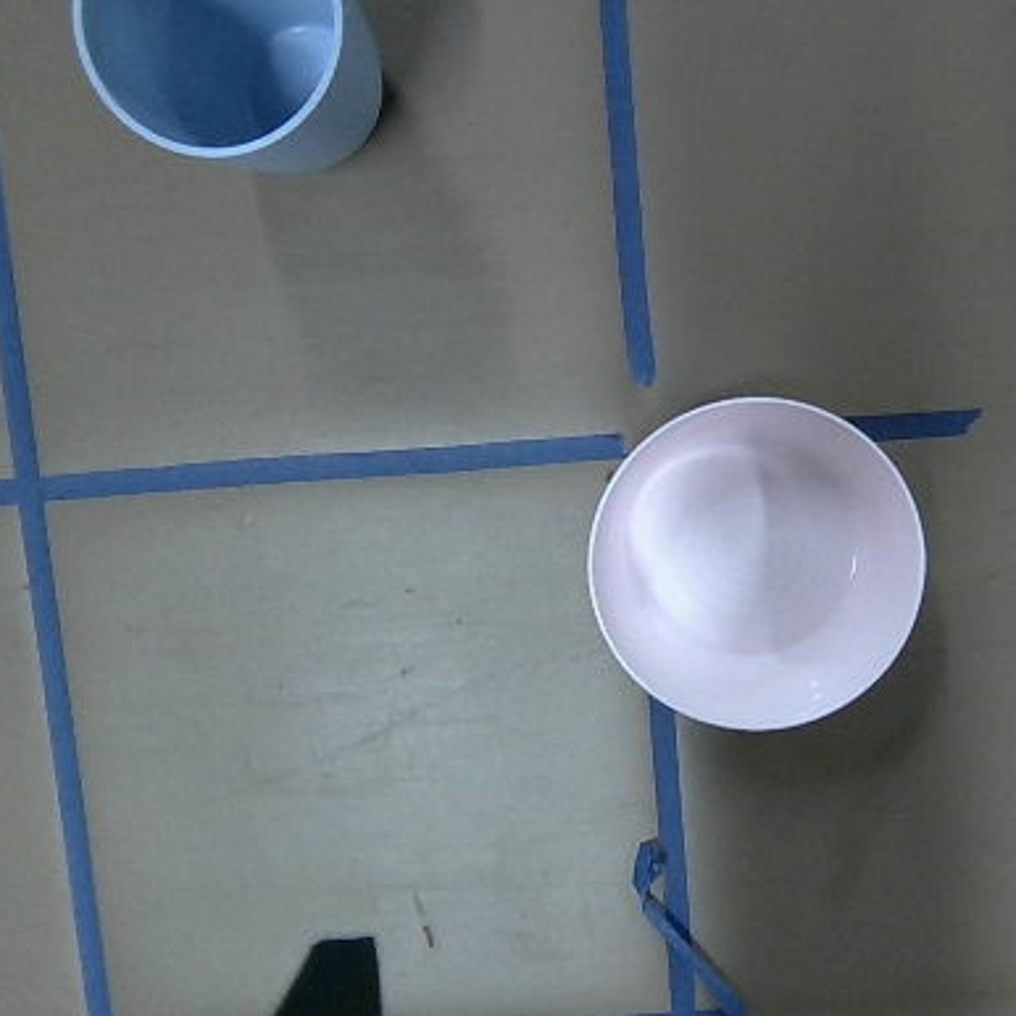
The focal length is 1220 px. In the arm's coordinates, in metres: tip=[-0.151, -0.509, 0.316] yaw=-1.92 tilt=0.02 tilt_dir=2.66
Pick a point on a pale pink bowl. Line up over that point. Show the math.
Pale pink bowl: pixel (759, 567)
Spot straight below the gripper: (699, 556)
Gap right in the image ≈ 0.023 m
Gap up in the image ≈ -0.004 m
Image right, in the arm's axes = (cos(yaw), sin(yaw)) = (cos(-1.92), sin(-1.92)) = (-0.342, -0.940)
Image up, in the arm's axes = (-sin(yaw), cos(yaw)) = (0.940, -0.342)
Move = gap right × image right + gap up × image up = 0.023 × (-0.342, -0.940) + (-0.004) × (0.940, -0.342) = (-0.012, -0.020) m
Target = tip + move = (-0.151, -0.509) + (-0.012, -0.020) = (-0.163, -0.529) m
Distance to move = √((-0.012)² + (-0.020)²) = 0.023 m
Lined up already (within 0.02 m)? 0.023 ≥ 0.02, so no
